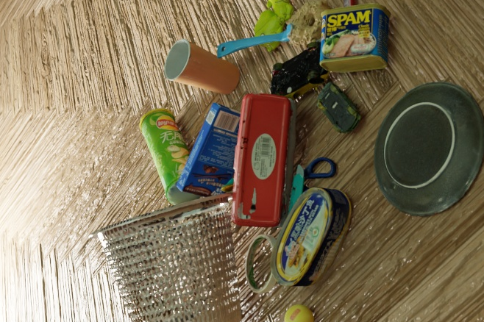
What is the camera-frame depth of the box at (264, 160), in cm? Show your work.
Edges: (269, 94), (258, 227)
Physical size across the line of sight ~ 20.6 cm
Apparent size = sqrt((269 - 258)**2 + (227 - 94)**2) = 133 px
Focal length ~ 670 px
Depth = focal length * physical size / apparent size = 670 * 20.6 / 133 = 103.8 cm
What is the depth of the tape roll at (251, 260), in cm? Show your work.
Edges: (259, 234), (261, 293)
Physical size across the line of sight ~ 9.0 cm
Apparent size = sqrt((261 - 259)**2 + (293 - 234)**2) = 59 px
Depth = focal length * physical size / apparent size = 670 * 9.0 / 59 = 102.2 cm
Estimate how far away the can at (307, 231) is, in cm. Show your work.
Edges: (337, 189), (284, 285)
Physical size across the line of sight ~ 15.2 cm
Apparent size = sqrt((337 - 284)**2 + (285 - 189)**2) = 110 px
Depth = focal length * physical size / apparent size = 670 * 15.2 / 110 = 92.6 cm
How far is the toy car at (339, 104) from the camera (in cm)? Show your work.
Edges: (322, 87), (355, 128)
Physical size across the line of sight ~ 7.7 cm
Apparent size = sqrt((355 - 322)**2 + (128 - 87)**2) = 53 px
Depth = focal length * physical size / apparent size = 670 * 7.7 / 53 = 97.3 cm
